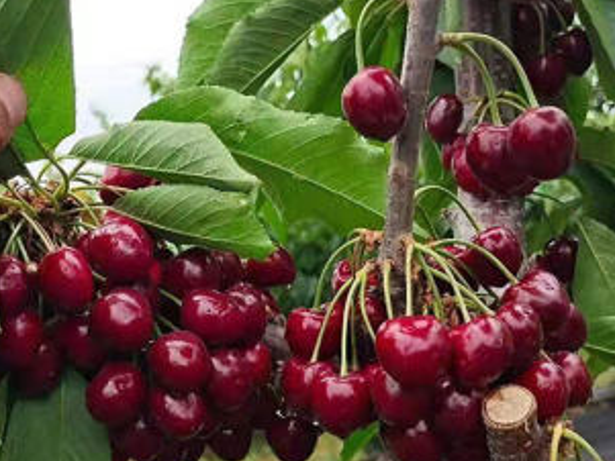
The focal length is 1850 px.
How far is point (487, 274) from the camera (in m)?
0.666
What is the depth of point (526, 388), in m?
0.618
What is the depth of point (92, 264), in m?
0.628
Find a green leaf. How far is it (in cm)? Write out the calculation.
Pixel: (291, 156)
Edge pixels: (172, 94), (383, 205)
Size in the image = √((383 - 172)² + (205 - 94)²) = 238 px
Physical size ≈ 8.4 cm
Distance = focal length · physical size / size in the image = 1850 · 8.4 / 238 = 65.3 cm
